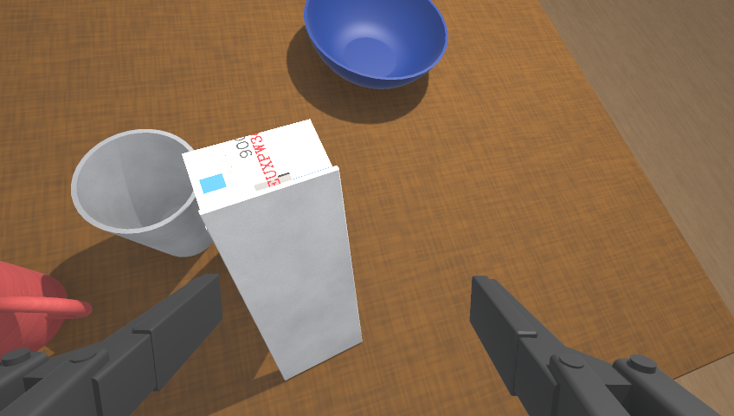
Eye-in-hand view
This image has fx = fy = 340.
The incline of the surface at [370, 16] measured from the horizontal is 45°.
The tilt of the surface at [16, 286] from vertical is 0°.
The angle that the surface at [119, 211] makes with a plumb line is 6°.
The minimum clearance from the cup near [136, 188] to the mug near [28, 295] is 5.1 cm.
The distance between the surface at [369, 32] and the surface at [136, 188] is 32.8 cm.
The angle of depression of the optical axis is 66°.
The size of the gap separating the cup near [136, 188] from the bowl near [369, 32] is 17.4 cm.
